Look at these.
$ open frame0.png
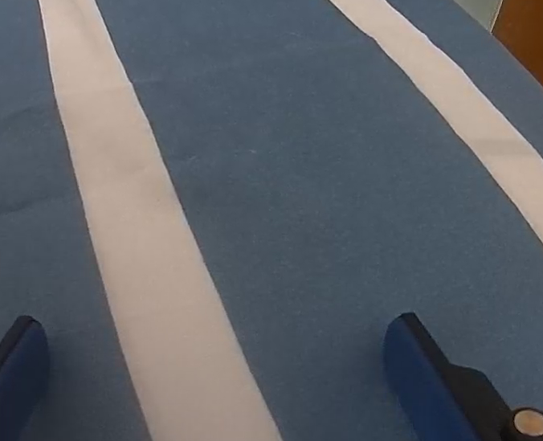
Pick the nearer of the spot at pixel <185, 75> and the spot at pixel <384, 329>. The spot at pixel <384, 329>
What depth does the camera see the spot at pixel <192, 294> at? 12.4 cm
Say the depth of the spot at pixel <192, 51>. 18.2 cm
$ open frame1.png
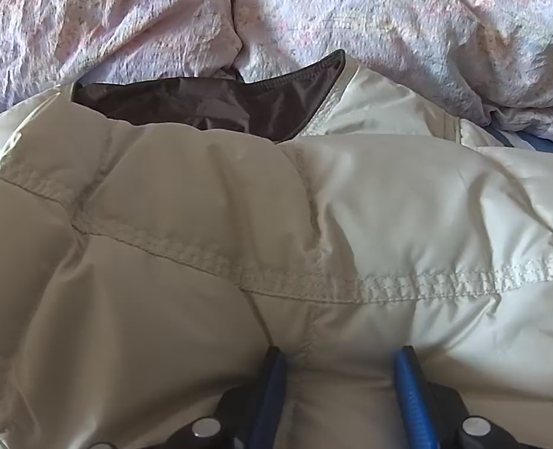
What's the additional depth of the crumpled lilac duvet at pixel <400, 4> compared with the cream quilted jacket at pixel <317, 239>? 9.3 cm
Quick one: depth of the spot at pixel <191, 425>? 7.1 cm
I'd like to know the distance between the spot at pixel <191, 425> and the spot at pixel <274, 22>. 26.9 cm
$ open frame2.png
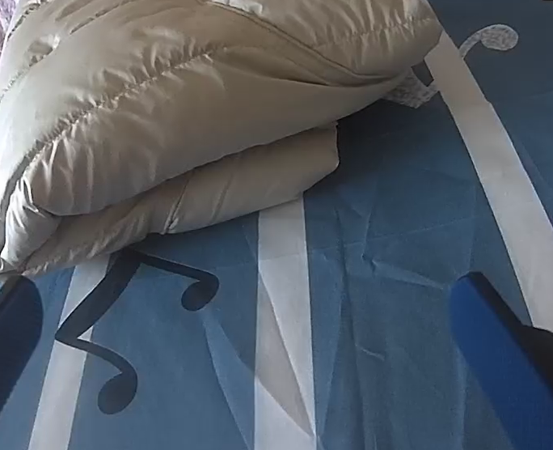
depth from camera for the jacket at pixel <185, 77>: 23.9 cm
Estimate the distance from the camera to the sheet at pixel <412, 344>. 21.7 cm
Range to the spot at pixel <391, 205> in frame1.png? 12.5 cm
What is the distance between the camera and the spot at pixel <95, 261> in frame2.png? 31.5 cm
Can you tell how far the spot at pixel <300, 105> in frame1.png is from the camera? 22.1 cm
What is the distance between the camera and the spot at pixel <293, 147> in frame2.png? 27.9 cm
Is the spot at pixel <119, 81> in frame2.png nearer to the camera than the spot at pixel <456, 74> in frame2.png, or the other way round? The spot at pixel <119, 81> in frame2.png
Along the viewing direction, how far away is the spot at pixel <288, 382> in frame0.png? 11.3 cm
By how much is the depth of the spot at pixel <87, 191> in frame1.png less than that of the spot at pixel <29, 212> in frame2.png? 14.0 cm
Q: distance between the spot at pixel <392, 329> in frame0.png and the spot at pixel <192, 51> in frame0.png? 13.0 cm
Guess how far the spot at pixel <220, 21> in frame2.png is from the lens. 25.2 cm
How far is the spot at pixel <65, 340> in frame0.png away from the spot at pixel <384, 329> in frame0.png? 8.1 cm
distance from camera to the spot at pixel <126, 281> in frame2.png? 29.7 cm
